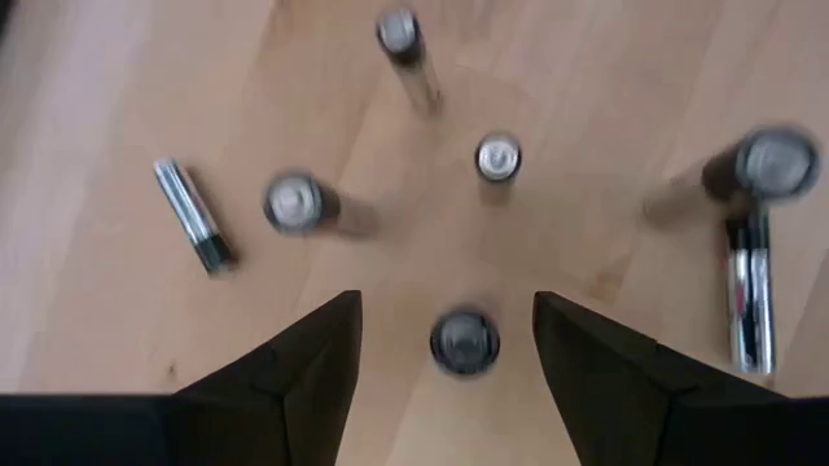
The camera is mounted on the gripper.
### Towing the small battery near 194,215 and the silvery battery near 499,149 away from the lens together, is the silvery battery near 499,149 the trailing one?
yes

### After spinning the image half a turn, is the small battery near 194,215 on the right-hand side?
yes

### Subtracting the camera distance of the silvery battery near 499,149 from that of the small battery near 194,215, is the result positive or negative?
positive

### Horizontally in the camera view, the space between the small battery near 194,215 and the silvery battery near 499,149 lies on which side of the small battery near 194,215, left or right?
right

